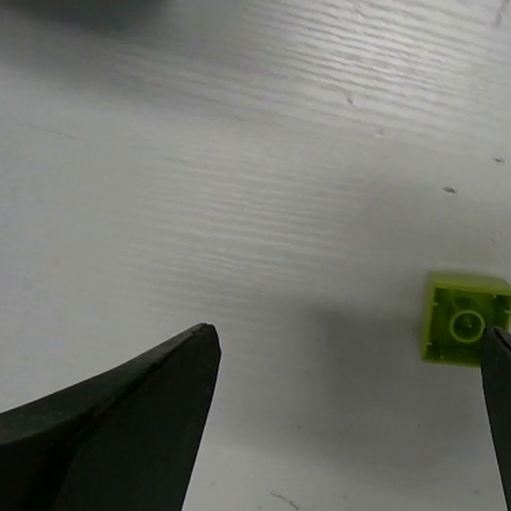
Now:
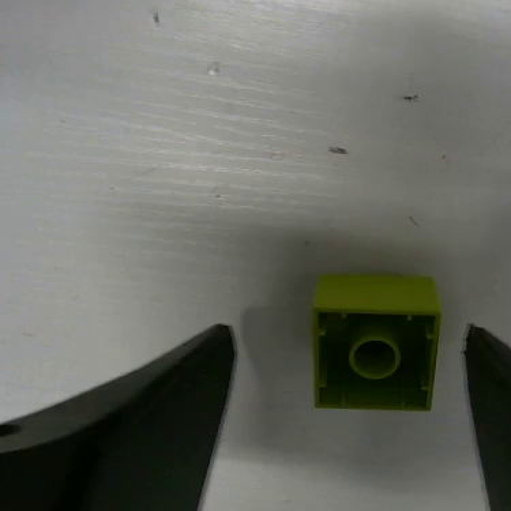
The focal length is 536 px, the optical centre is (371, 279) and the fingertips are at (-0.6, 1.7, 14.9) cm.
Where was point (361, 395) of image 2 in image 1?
[454, 354]
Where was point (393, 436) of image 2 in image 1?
[449, 422]
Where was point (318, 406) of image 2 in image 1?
[424, 359]
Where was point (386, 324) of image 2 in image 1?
[477, 302]
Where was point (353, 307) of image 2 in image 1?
[459, 286]
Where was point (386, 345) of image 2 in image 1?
[476, 317]
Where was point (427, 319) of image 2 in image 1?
[505, 299]
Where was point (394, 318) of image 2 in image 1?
[483, 297]
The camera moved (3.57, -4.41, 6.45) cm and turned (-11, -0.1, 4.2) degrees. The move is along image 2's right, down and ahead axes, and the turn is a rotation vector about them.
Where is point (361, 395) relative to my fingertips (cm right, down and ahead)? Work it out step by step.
In image 1: (454, 354)
Lens distortion: small
Corrected for the turn = (454, 354) rotated by (11, 0.1, -4.2) degrees = (456, 244)
Disparity in y = 244 - 395 = -151 px
Pixels from centre = 244 - 279 = -35 px
Depth = (focal length * move down - pixels from centre * move ahead) / disparity = (536 * (-4.41) - (-35) * 6.45) / (-151) = (-2363.76 - (-225.75)) / (-151) = -2138.01 / (-151) = 14.2 cm
Right of the camera = (x - centre x) * depth / focal length = (361 - 371) * 14.2 / 536 = -0.3 cm
Down from the camera = (y - centre y) * depth / focal length = (395 - 279) * 14.2 / 536 = 3.1 cm
From the fingertips = (right, down, depth) - fingertips = (-0.3, 3.1, 14.2) - (-0.6, 1.7, 14.9) = (0.3, 1.4, -0.7) cm
If I closed now, would that point be between the fingertips? yes
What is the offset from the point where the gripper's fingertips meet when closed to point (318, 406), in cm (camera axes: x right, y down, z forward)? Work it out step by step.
In image 1: (424, 359)
Lens distortion: small
Corrected for the turn = (424, 359) rotated by (11, 0.1, -4.2) degrees = (426, 252)
Disparity in y = 252 - 406 = -154 px
Pixels from centre = 252 - 279 = -27 px
Depth = (focal length * move down - pixels from centre * move ahead) / disparity = (536 * (-4.41) - (-27) * 6.45) / (-154) = (-2363.76 - (-174.15)) / (-154) = -2189.61 / (-154) = 14.2 cm
Right of the camera = (x - centre x) * depth / focal length = (318 - 371) * 14.2 / 536 = -1.4 cm
Down from the camera = (y - centre y) * depth / focal length = (406 - 279) * 14.2 / 536 = 3.4 cm
From the fingertips = (right, down, depth) - fingertips = (-1.4, 3.4, 14.2) - (-0.6, 1.7, 14.9) = (-0.8, 1.7, -0.7) cm
If I closed now, would that point be between the fingertips? yes
